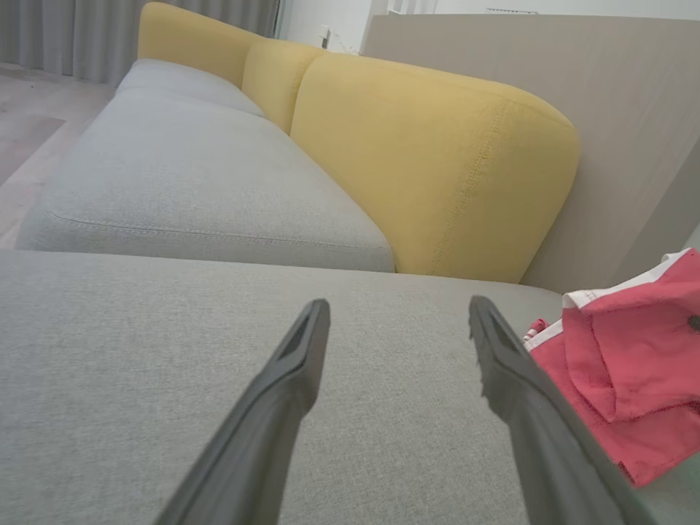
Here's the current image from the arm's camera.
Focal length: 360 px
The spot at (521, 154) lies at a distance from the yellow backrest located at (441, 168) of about 14.5 centimetres.
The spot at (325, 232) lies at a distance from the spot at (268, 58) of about 167.7 centimetres.
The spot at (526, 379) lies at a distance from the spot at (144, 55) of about 301.7 centimetres.
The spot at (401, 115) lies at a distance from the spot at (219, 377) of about 71.9 centimetres.
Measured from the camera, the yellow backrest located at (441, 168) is 66.5 centimetres away.
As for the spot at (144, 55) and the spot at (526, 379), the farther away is the spot at (144, 55).
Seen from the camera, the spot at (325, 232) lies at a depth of 64.4 centimetres.
